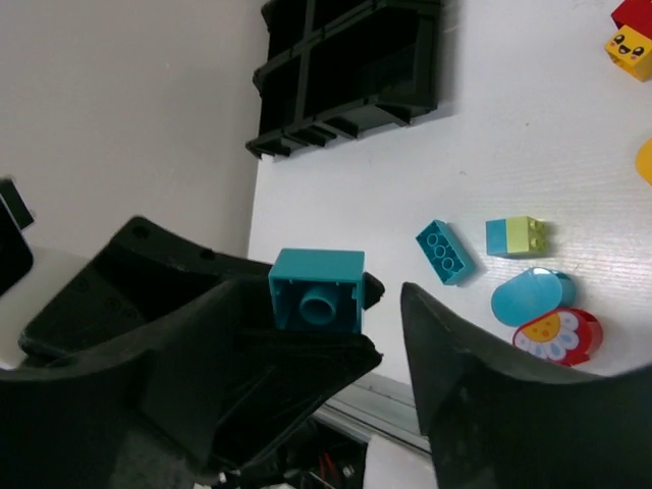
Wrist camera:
Placing cropped thumbnails of the small teal-blue lego @ (316, 284) and the lime-green brick @ (526, 231) side by side in their original left-to-right order, which would be at the right end, the small teal-blue lego @ (316, 284) or the lime-green brick @ (526, 231)?
the lime-green brick

Scanning the picture left to right like English text, which would you reach first, the small teal-blue lego @ (316, 284) or the lime-green brick @ (526, 231)?
the small teal-blue lego

If a grayscale depth render shows close things white and distant things black, which would be whiter, the lime-green brick @ (526, 231) or the small teal-blue lego @ (316, 284)?
the small teal-blue lego

